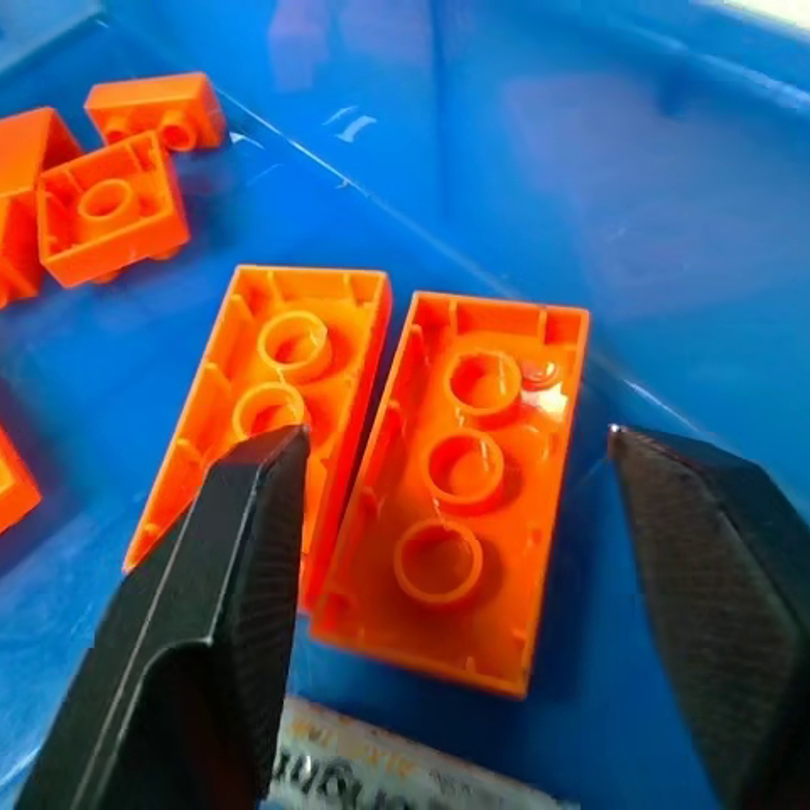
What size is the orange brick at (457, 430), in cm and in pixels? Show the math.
Actual size ≈ 6.2 cm
Opposite edges: (417, 670), (480, 299)
Size in the image = √((480 − 417)² + (670 − 299)²) = 376 px
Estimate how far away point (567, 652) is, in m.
0.096
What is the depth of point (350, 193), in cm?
15.4
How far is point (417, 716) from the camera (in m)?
0.096
